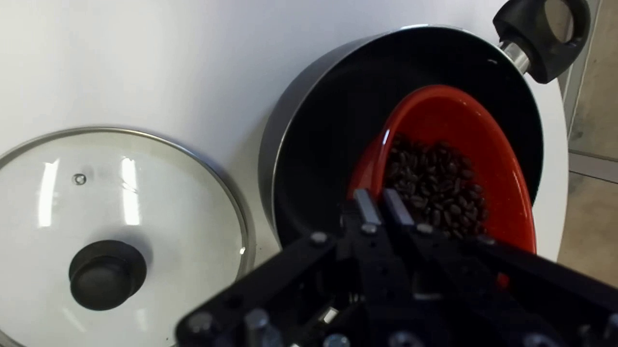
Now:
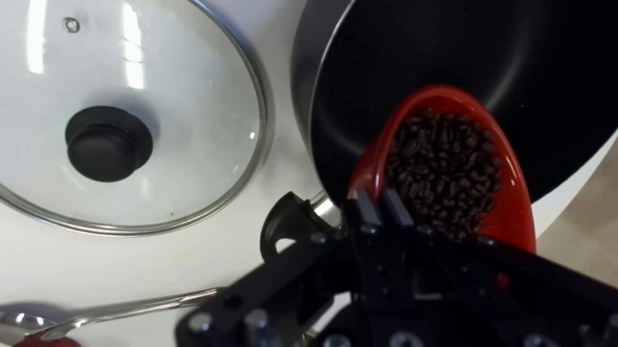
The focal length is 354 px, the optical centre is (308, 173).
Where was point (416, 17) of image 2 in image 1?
[356, 130]
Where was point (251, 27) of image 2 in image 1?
[225, 158]
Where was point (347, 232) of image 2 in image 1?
on the gripper
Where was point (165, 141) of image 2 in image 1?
[158, 266]
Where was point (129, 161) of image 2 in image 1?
[126, 284]
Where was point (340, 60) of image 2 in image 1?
[302, 172]
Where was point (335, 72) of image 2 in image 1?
[300, 182]
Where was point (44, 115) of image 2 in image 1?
[50, 259]
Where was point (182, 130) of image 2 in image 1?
[173, 253]
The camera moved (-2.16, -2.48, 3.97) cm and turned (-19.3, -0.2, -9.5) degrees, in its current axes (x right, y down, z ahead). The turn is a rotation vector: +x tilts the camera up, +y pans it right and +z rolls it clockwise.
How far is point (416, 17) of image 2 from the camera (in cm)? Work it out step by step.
Same point in image 1: (356, 130)
Lens distortion: small
Without the rotation = (356, 130) rotated by (19.3, 0.2, 9.5) degrees = (380, 9)
Shift in x = 380 - 416 = -36 px
Pixels from centre = 380 - 308 = 72 px
Depth = (focal length * move right - pixels from centre * move ahead) / shift = (354 * (-2.16) - 72 * 3.97) / (-36) = (-764.64 - 285.84) / (-36) = -1050.48 / (-36) = 29.2 cm
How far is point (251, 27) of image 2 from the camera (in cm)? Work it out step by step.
Same point in image 1: (225, 158)
Lens distortion: small
Without the rotation = (225, 158) rotated by (19.3, 0.2, 9.5) degrees = (234, 17)
Shift in x = 234 - 251 = -17 px
Pixels from centre = 234 - 308 = -74 px
Depth = (focal length * move right - pixels from centre * move ahead) / shift = (354 * (-2.16) - (-74) * 3.97) / (-17) = (-764.64 - (-293.78)) / (-17) = -470.86 / (-17) = 27.7 cm
